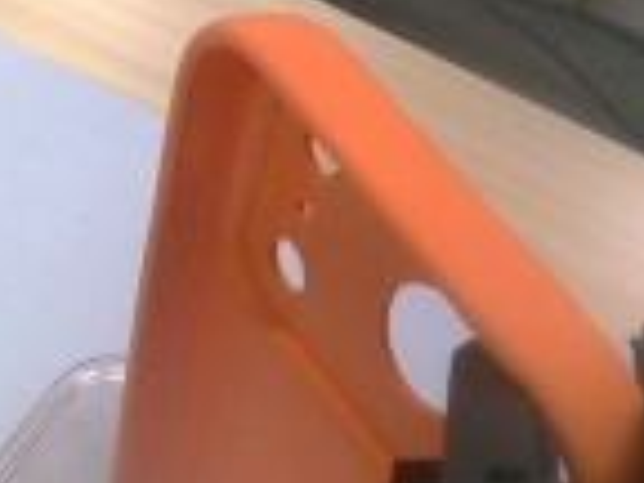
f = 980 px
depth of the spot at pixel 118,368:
17.8 centimeters
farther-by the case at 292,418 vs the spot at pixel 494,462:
5.4 centimeters
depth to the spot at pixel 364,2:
149.0 centimeters
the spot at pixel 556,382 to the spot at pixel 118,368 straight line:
10.6 centimeters
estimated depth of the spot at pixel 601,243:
32.9 centimeters
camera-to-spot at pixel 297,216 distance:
11.2 centimeters
